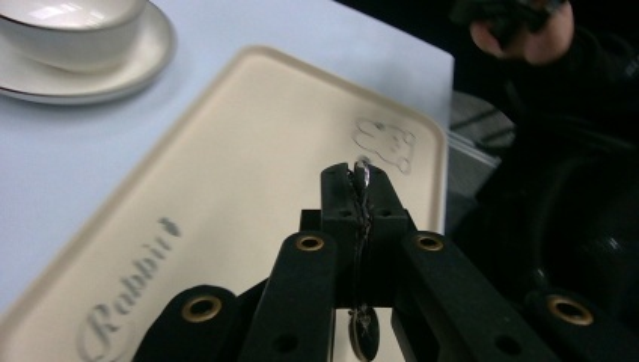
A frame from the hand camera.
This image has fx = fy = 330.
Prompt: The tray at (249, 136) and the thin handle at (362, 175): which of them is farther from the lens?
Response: The tray is farther.

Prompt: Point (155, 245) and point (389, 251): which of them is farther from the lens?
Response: Point (155, 245) is farther.

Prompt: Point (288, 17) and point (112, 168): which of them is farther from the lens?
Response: Point (288, 17) is farther.

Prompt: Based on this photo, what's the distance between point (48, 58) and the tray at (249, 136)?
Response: About 17.0 centimeters, straight-line.

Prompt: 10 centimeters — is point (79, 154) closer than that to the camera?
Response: Nope

